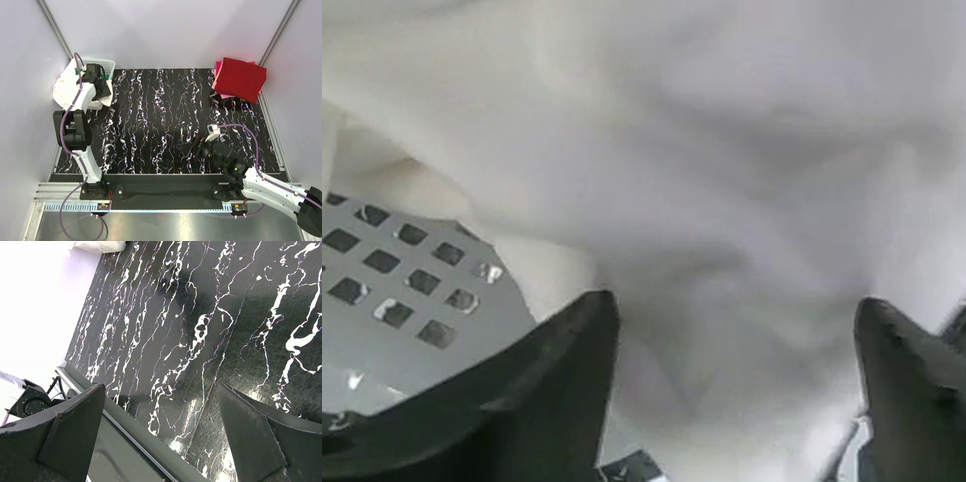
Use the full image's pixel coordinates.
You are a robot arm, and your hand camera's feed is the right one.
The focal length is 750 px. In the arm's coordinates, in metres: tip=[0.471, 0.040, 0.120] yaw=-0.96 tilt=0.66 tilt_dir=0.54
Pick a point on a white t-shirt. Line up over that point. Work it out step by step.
White t-shirt: at (704, 41)
Spot straight below the gripper: (735, 318)
Offset right in the picture ≈ -0.006 m
Offset up in the picture ≈ 0.053 m
Picture right, in the arm's axes = (cos(yaw), sin(yaw)) = (cos(-0.96), sin(-0.96)) = (0.574, -0.819)
Picture up, in the arm's axes = (-sin(yaw), cos(yaw)) = (0.819, 0.574)
Move = offset right × picture right + offset up × picture up = -0.006 × (0.574, -0.819) + 0.053 × (0.819, 0.574) = (0.040, 0.035) m
Target = tip + move = (0.471, 0.040) + (0.040, 0.035) = (0.511, 0.075) m
Length of the move = √(0.040² + 0.035²) = 0.053 m
Lined up before the move (within 0.02 m)? 0.053 ≥ 0.02, so no
